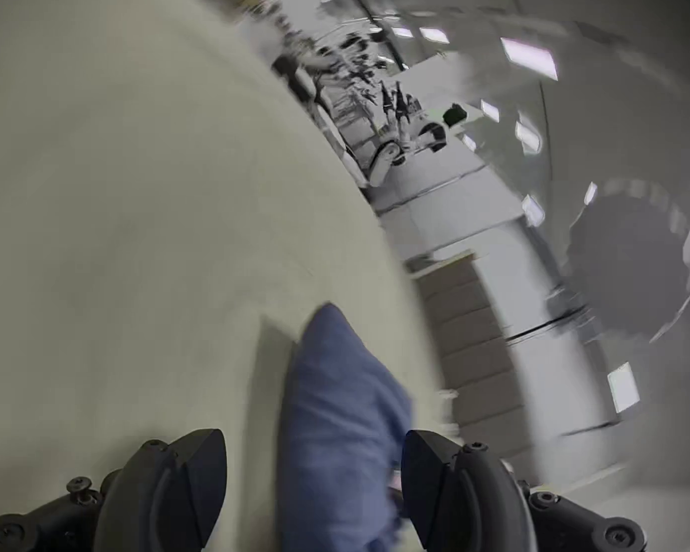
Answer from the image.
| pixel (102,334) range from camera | 85 mm. |
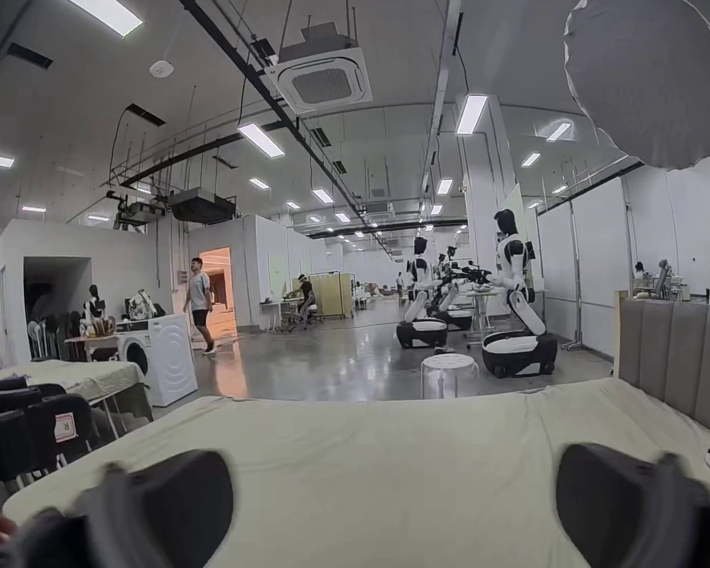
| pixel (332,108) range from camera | 6313 mm. |
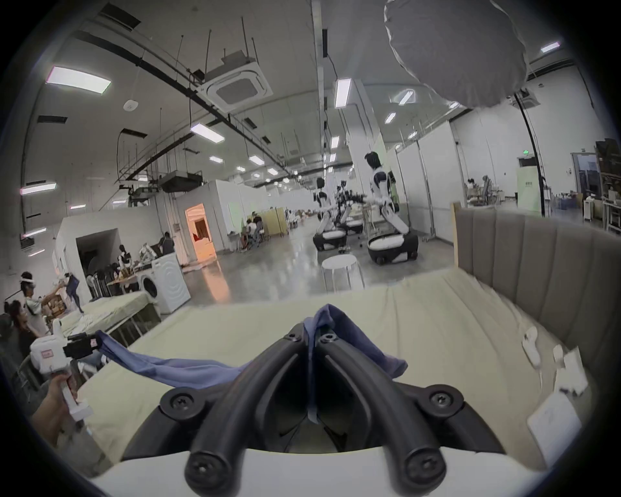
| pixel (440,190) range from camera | 2338 mm. |
